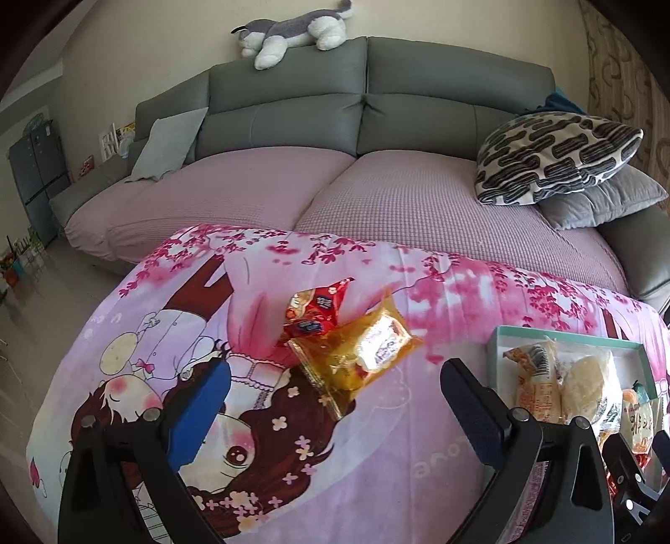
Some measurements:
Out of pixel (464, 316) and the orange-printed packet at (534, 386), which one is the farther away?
The more distant is pixel (464, 316).
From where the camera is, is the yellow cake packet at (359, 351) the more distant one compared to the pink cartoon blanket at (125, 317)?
No
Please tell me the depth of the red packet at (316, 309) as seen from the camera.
Roughly 22.8 centimeters from the viewpoint.
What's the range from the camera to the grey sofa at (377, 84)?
That's 72.1 centimeters.
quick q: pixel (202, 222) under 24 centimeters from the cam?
No
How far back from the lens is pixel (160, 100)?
It's 93.5 centimeters away.
